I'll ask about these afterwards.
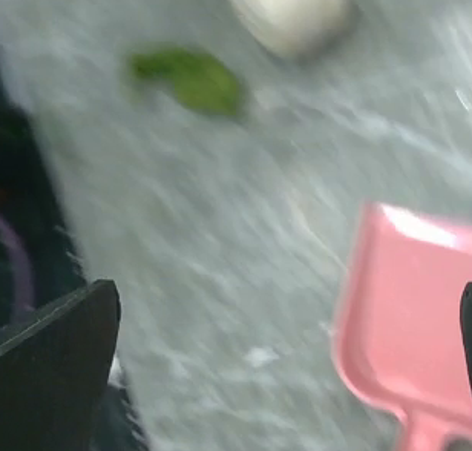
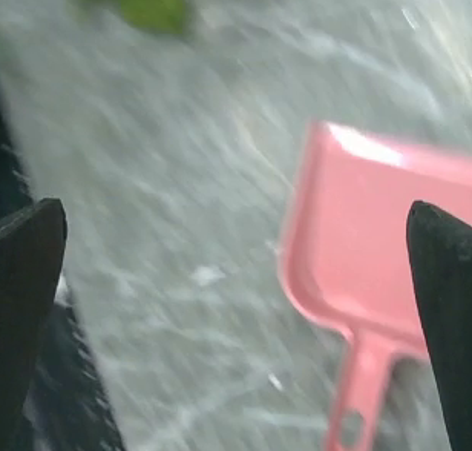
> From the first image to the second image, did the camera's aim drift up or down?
down
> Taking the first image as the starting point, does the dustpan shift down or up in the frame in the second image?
up
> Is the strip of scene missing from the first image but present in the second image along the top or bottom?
bottom
